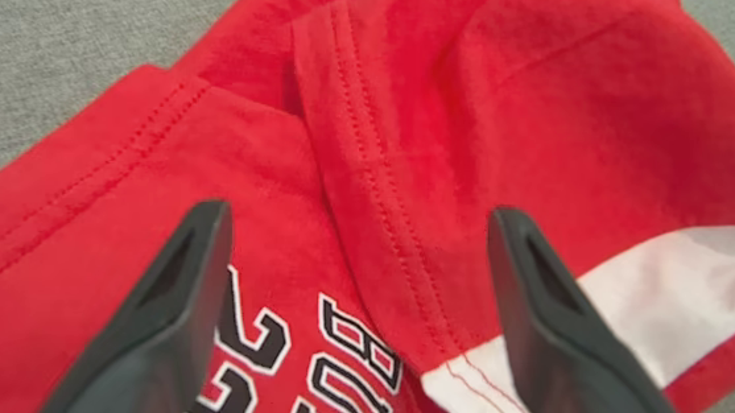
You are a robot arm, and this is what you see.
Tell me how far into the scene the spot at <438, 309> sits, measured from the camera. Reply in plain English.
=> The spot at <438, 309> lies at roughly 15.0 cm from the camera.
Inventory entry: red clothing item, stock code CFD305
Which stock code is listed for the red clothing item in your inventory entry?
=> The listed stock code is CFD305.
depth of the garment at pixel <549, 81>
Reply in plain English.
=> The range from the camera to the garment at pixel <549, 81> is 17.0 cm.
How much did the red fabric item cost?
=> I can't tell its price.
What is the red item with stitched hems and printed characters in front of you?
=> It looks like a piece of clothing.
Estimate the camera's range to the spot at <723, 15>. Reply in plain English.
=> Looking through the camera, the spot at <723, 15> is about 31.2 cm away.
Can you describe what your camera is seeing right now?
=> I see red fabric, apparently clothing, lying in loose folds on a grey surface. It has stitched edges, a white band, and black lettering outlined in white. The two dark fingers of my gripper reach in from the bottom of the view.
